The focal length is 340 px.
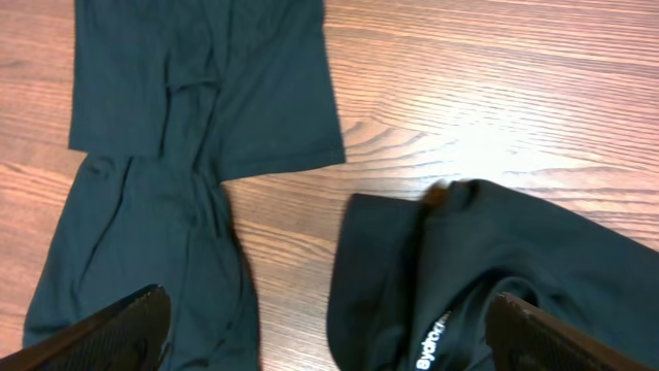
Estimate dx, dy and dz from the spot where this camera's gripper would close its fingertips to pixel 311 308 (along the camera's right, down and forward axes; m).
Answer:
(-0.019, 0.090, 0.244)

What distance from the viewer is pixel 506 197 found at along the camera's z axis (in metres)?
0.295

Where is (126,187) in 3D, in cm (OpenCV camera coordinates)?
(-21.9, 0.1, 35.6)

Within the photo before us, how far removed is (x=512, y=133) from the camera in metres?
0.309

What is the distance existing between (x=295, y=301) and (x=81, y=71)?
1.141 ft

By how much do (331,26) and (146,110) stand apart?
0.672 feet

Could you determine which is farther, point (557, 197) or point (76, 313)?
point (76, 313)

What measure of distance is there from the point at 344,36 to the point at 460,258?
0.236 meters

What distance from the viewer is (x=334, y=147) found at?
33.2 cm

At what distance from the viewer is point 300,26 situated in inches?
13.09

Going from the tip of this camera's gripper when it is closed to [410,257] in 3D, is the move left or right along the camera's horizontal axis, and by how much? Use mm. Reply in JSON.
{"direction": "right", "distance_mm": 76}

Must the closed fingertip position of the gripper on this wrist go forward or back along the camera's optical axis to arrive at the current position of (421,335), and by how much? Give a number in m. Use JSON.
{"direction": "forward", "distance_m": 0.173}

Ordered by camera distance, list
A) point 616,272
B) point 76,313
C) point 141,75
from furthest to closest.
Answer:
1. point 76,313
2. point 141,75
3. point 616,272

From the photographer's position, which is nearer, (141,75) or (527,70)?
(527,70)

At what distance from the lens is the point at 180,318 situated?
1.159 ft

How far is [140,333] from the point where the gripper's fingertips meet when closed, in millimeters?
48

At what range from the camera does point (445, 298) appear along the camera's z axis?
0.882ft

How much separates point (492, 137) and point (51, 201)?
485 millimetres

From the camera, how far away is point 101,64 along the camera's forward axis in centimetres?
36.3

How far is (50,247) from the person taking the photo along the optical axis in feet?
1.231

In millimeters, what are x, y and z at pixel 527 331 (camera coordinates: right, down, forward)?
(46, 34, 77)

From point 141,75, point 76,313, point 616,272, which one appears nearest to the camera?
point 616,272

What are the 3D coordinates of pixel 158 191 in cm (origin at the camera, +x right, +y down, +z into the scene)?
(-18.2, 0.5, 35.0)

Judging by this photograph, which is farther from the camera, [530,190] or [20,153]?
[20,153]

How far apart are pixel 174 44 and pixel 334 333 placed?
332 millimetres

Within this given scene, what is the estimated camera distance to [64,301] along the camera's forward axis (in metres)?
0.374

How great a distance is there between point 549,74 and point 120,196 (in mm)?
445
